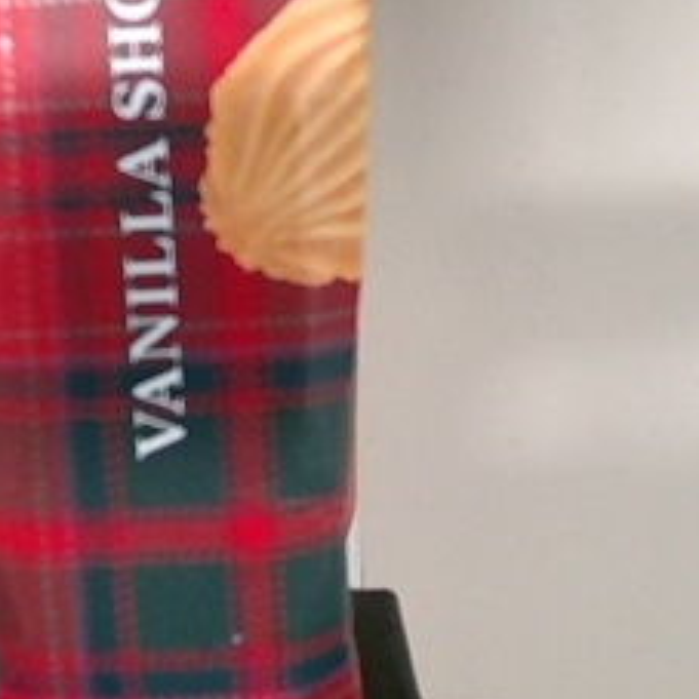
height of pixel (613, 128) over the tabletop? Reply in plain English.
Its height is 0.0 cm.
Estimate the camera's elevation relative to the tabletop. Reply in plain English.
It's 24.6 cm up.
